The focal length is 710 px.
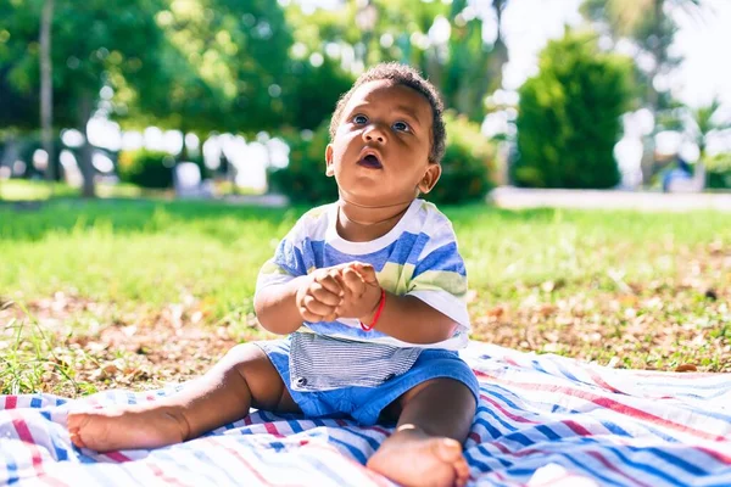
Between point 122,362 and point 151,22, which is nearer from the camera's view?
point 122,362

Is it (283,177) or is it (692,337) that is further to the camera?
(283,177)

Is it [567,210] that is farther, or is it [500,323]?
[567,210]

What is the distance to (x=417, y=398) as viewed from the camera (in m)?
1.90

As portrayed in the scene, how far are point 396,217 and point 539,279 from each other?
2.70 meters

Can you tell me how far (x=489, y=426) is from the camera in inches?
79.3

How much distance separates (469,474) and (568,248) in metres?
3.85

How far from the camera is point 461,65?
1808 cm

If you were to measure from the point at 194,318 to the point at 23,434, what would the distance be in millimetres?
1938

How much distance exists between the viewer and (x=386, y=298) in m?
1.86

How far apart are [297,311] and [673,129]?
34.9 meters

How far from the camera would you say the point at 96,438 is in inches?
71.4

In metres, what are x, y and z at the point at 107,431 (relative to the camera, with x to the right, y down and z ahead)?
(-0.65, 0.48, 1.81)

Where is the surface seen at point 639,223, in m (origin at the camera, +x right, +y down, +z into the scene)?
(2.95, -0.22, 7.68)

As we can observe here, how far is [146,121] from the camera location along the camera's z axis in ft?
79.3

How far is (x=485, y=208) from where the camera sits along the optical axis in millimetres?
10609

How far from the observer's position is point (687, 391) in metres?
2.40

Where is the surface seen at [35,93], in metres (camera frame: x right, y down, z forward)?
(-8.28, -3.78, 17.91)

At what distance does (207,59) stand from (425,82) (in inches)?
796

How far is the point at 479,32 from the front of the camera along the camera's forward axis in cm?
1888

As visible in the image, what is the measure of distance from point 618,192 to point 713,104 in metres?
11.6

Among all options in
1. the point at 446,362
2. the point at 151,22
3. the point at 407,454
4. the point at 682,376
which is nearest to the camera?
the point at 407,454

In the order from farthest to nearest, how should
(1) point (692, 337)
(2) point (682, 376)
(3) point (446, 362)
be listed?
1. (1) point (692, 337)
2. (2) point (682, 376)
3. (3) point (446, 362)
